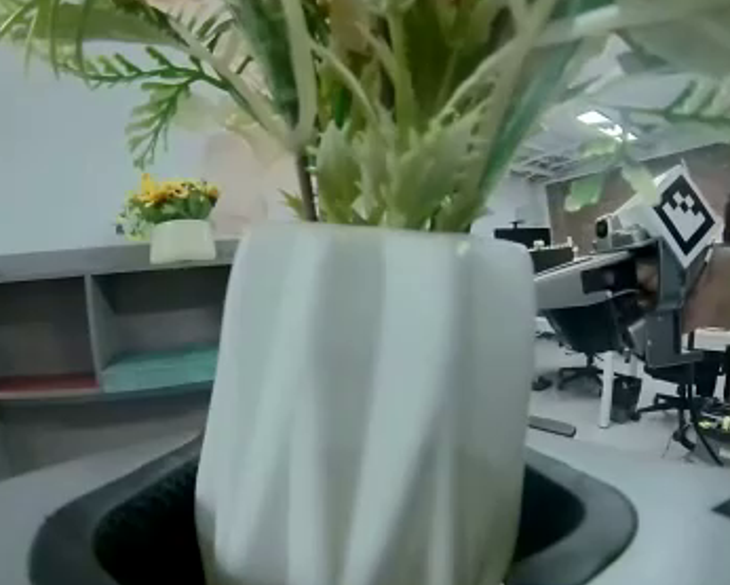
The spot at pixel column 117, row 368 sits 43.4 cm from the camera.
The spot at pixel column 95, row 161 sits 49.7 cm from the camera.
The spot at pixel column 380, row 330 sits 7.2 cm from the camera.
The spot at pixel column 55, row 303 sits 47.1 cm from the camera.
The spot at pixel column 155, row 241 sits 51.1 cm from the camera.
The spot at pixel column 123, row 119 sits 51.6 cm from the camera.
